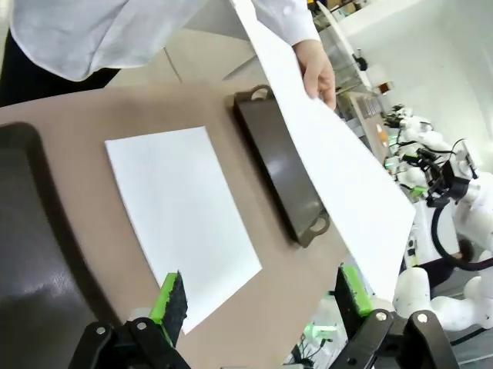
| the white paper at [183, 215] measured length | 0.296m |
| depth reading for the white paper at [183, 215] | 0.425m |
